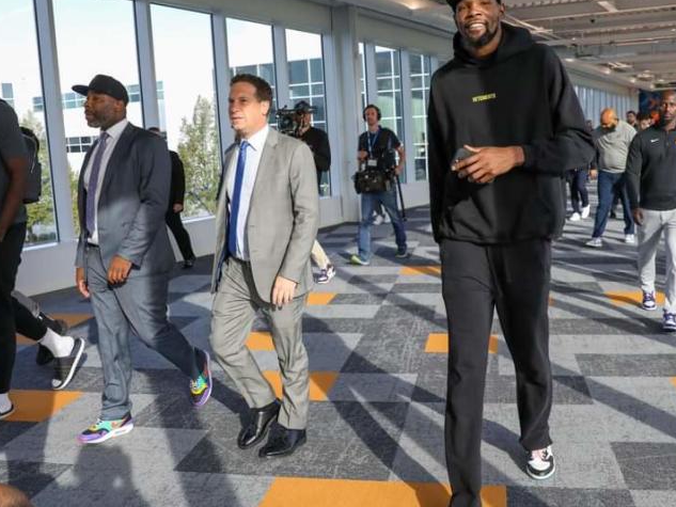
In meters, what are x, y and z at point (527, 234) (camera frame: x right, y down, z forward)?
(0.68, -0.07, 2.63)

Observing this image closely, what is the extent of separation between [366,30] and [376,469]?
1293 centimetres

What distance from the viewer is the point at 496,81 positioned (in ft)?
8.60

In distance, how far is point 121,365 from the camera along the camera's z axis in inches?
149

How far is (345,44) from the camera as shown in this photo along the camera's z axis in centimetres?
1397

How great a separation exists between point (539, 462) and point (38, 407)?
2979 millimetres

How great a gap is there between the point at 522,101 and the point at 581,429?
186 centimetres

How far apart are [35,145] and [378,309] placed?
3272mm

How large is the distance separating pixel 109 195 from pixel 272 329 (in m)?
1.06

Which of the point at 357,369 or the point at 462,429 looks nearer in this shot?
the point at 462,429

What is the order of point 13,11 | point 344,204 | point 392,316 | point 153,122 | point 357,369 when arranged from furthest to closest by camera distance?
1. point 344,204
2. point 153,122
3. point 13,11
4. point 392,316
5. point 357,369

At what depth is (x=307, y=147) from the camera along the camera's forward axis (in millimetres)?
3514

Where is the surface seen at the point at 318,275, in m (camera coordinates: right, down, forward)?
(-0.22, 0.26, 8.40)

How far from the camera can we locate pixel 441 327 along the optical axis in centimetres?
591

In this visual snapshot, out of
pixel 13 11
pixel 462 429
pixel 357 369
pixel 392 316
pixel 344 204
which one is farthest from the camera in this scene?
pixel 344 204

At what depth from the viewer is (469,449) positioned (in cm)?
263

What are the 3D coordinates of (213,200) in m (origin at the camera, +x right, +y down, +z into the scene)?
(-1.98, -0.85, 11.54)

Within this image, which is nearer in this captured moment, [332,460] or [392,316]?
[332,460]

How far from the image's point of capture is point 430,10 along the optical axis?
1329 cm

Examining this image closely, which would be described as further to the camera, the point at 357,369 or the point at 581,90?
the point at 581,90

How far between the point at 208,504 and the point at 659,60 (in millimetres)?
27320

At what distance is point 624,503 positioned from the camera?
291cm

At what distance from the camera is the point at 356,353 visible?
5259 millimetres
